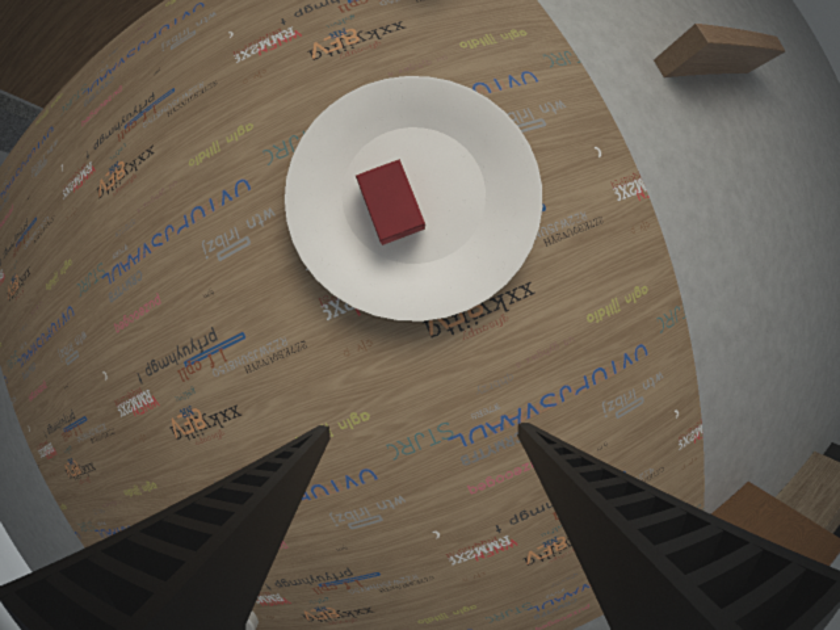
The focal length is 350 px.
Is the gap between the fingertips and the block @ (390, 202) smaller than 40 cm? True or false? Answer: True.
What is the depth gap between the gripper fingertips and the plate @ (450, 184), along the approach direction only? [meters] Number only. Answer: 0.188
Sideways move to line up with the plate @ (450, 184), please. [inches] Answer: right: 1.0
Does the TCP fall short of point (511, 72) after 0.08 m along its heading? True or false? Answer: True.
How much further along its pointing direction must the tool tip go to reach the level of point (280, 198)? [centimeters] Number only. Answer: 18.8
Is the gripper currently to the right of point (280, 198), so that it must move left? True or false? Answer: True.
